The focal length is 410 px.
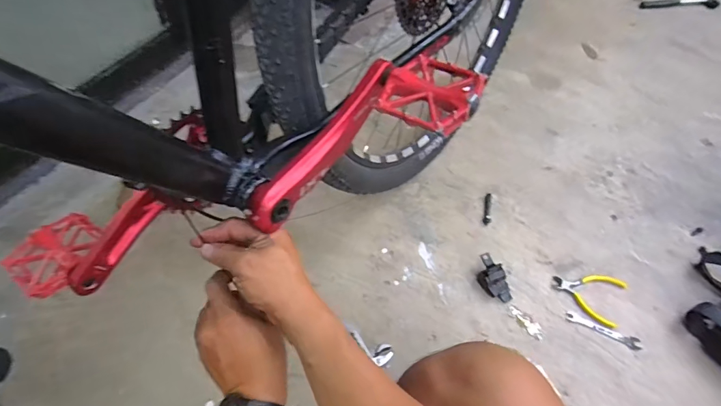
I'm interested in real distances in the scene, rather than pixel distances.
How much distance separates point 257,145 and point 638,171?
81.2cm

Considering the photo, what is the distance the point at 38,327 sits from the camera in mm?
630

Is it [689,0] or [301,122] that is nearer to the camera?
[301,122]

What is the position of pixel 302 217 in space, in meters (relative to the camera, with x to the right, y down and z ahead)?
(-0.110, 0.026, 0.772)

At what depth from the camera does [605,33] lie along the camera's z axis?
1185mm

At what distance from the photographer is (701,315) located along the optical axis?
2.110 ft

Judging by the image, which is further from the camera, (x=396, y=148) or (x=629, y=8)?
(x=629, y=8)

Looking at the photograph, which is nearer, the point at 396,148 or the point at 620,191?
the point at 396,148

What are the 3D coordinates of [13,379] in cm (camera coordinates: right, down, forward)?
(-50.3, 25.6, 59.5)

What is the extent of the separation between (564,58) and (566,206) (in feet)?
1.77

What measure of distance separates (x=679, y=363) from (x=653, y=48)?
0.87 metres

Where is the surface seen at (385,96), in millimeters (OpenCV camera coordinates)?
(25, -105, 404)

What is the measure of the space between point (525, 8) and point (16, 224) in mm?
1302

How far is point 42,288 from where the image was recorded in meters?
0.44

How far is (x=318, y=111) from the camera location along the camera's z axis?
47.7 centimetres

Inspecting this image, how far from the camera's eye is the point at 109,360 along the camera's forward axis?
2.033 ft

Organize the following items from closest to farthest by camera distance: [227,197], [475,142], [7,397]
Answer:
[227,197] → [7,397] → [475,142]

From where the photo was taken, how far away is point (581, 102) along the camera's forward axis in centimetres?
99.3

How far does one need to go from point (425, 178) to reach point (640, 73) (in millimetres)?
723

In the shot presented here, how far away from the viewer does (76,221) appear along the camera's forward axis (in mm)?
497

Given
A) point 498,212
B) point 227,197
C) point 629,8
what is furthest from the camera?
point 629,8

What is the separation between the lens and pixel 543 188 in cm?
83.6

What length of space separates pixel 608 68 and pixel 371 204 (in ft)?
2.54
